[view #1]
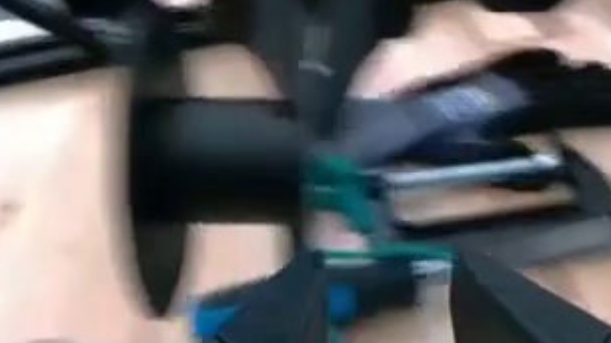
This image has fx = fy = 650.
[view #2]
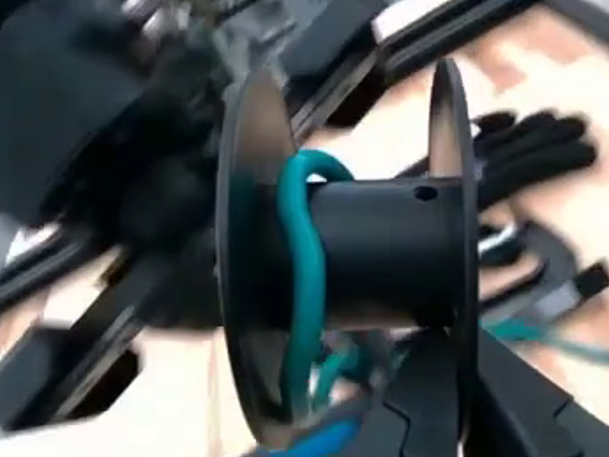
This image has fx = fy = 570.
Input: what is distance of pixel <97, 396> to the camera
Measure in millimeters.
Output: 228 mm
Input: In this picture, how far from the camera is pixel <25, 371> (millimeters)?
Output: 190 mm
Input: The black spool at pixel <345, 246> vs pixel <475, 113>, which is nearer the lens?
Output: the black spool at pixel <345, 246>
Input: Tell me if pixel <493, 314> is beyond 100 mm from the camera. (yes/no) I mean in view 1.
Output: no
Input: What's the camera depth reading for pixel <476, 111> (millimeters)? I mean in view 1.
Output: 451 mm
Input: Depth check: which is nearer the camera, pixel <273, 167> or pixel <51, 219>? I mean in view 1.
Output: pixel <273, 167>
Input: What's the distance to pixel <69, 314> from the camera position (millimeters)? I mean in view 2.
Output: 640 mm
